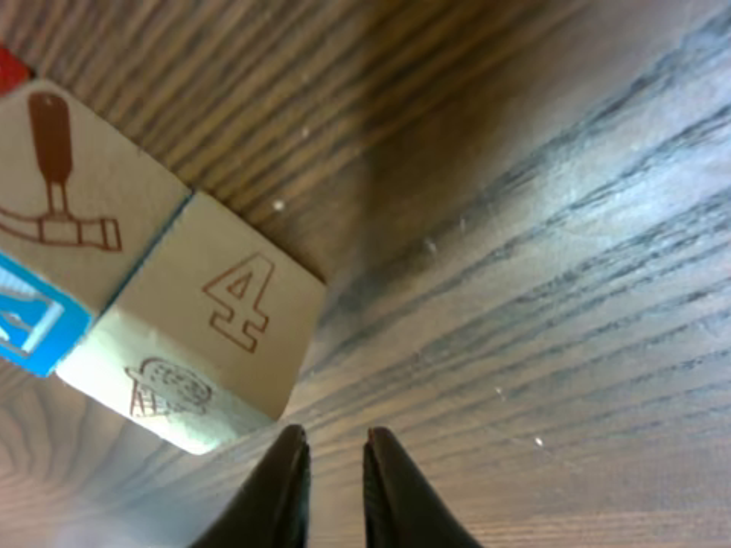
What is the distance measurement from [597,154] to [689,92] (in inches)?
0.47

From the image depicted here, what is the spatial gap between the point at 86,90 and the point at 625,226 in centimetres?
8.8

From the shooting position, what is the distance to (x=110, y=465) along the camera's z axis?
0.20 meters

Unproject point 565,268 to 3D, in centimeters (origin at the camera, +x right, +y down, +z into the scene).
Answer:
(3.3, -0.1, 8.4)

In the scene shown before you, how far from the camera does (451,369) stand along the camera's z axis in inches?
4.25

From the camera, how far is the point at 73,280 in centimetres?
6.6

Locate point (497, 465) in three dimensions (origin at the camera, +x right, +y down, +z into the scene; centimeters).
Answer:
(3.4, 5.0, 13.1)

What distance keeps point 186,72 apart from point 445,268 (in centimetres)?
5.3

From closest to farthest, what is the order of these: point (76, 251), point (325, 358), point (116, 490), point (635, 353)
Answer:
point (76, 251)
point (635, 353)
point (325, 358)
point (116, 490)

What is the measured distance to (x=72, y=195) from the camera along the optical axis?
0.07 meters

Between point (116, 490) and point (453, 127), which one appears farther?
point (116, 490)

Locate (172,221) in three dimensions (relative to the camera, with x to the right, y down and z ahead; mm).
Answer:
(-32, -9, 81)

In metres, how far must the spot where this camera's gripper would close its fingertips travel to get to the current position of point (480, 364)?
0.04

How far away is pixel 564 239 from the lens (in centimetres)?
8.0

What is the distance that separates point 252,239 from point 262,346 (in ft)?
0.07

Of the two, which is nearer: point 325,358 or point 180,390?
point 180,390

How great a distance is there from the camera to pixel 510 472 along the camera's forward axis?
5.21 inches

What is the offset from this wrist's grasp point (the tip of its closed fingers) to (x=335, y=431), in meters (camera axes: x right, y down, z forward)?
(-0.002, 0.009, 0.042)

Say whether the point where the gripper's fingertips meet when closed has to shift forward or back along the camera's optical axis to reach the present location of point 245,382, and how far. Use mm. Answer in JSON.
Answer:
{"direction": "back", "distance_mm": 18}

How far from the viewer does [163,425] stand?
0.08 metres

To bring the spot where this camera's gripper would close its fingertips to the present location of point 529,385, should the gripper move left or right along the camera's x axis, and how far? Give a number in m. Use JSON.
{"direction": "right", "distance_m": 0.041}

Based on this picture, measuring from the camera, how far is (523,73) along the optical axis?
0.06 meters

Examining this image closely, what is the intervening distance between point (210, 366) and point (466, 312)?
0.158 feet

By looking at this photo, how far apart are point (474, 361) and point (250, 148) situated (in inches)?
2.43

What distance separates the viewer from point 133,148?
0.271 feet

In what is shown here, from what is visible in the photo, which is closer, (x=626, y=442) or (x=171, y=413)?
(x=171, y=413)

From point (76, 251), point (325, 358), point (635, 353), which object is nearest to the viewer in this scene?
point (76, 251)
